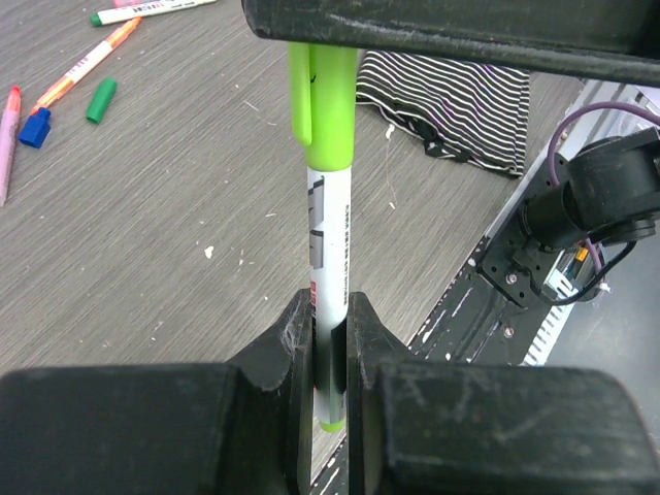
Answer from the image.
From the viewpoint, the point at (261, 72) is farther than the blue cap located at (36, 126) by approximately 8.6 centimeters.
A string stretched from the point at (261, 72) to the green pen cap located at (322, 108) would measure 36.3 centimeters.
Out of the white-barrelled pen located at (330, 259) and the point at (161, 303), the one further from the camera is the point at (161, 303).
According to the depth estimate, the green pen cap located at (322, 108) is 8.5 centimeters from the camera.
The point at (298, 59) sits 8.1 centimeters from the camera.
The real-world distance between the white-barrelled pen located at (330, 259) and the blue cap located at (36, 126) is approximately 33.9 centimeters.
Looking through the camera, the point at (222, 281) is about 34.4 centimeters away.
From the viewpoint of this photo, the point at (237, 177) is 37.2 centimeters away.
